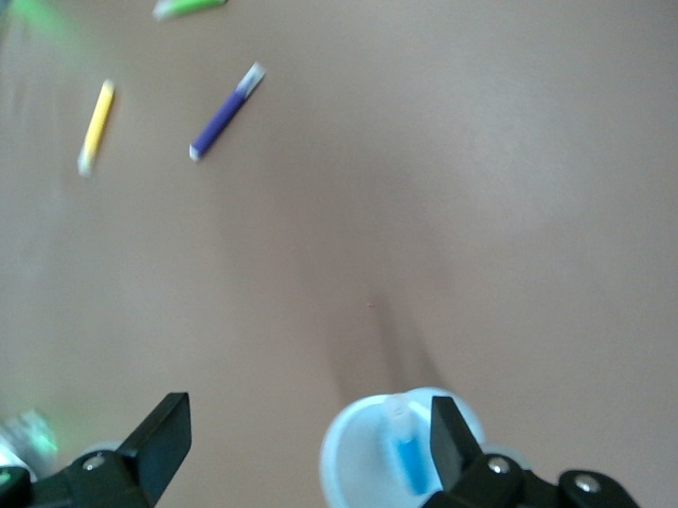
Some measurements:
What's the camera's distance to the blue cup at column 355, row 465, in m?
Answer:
0.281
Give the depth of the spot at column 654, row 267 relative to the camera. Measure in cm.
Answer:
28.2
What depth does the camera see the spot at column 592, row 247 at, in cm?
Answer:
30.1
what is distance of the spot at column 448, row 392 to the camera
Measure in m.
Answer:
0.328
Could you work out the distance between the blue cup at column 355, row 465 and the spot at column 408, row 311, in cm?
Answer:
13.0
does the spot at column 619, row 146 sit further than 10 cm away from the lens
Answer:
yes
